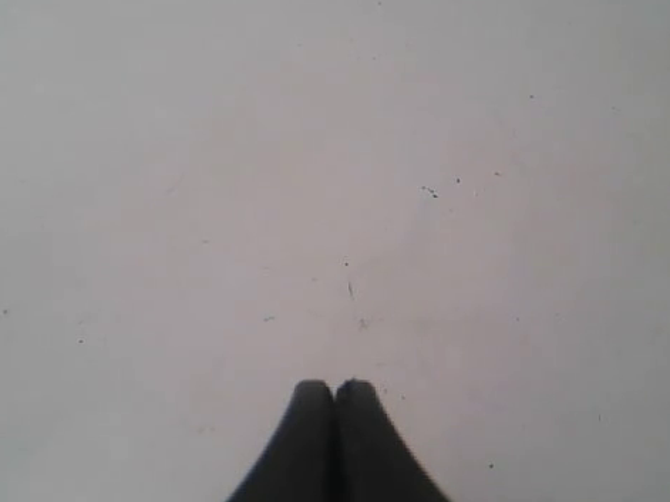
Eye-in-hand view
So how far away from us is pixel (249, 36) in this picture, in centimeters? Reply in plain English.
Pixel (249, 36) has a depth from the camera of 39.1 centimeters.

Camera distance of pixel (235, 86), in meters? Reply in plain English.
Along the camera's viewing axis, pixel (235, 86) is 0.362 meters out.

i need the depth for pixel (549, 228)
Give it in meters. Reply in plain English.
Measured from the camera, pixel (549, 228) is 0.323 meters away.

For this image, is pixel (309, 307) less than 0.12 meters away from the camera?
No

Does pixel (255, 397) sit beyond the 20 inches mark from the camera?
No

